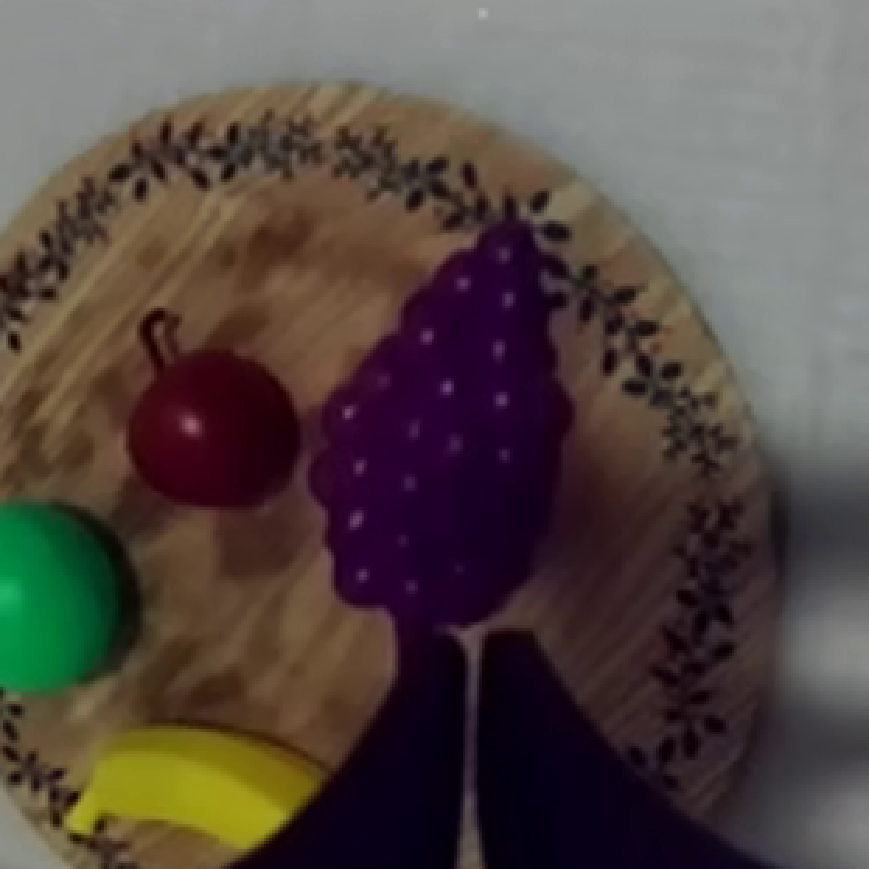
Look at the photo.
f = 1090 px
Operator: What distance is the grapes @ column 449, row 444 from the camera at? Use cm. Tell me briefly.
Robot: The grapes @ column 449, row 444 sits 29 cm from the camera.
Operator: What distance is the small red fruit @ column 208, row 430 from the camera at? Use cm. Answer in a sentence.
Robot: The small red fruit @ column 208, row 430 sits 33 cm from the camera.
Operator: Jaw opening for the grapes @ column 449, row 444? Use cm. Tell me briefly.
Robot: Width-wise, the grapes @ column 449, row 444 comes in at 10 cm.
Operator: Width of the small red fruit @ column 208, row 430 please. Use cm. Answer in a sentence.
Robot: A gripper closing on the small red fruit @ column 208, row 430 needs an opening of about 6 cm.
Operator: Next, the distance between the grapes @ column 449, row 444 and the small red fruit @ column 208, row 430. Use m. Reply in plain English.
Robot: Straight-line distance, the grapes @ column 449, row 444 to the small red fruit @ column 208, row 430: 0.08 m.
